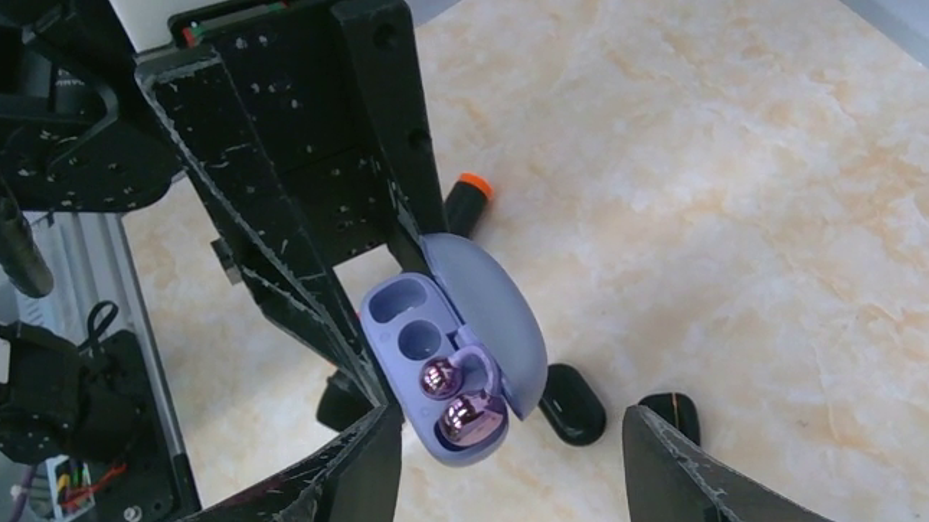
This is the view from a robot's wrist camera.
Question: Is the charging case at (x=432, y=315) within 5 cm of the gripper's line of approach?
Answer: Yes.

